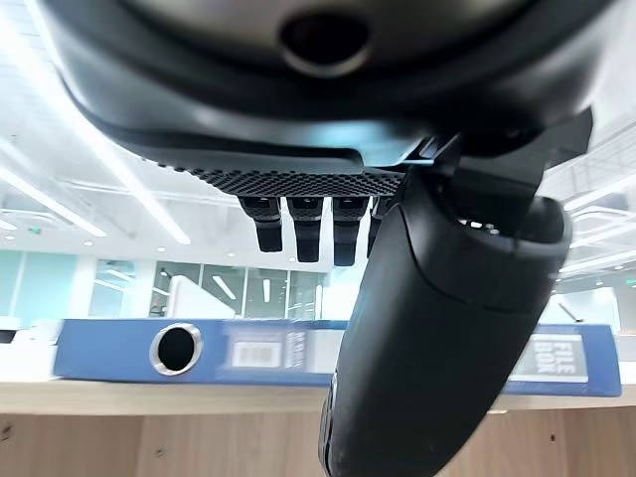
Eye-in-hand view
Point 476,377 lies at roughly 2.7 in from the camera.
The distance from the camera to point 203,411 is 5.6 in.
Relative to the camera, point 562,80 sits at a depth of 2.0 in.
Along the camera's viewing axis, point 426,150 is 2.5 in out.
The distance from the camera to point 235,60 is 2.0 in.
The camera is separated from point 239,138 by 2.4 in.
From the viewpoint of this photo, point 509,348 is 2.6 in away.
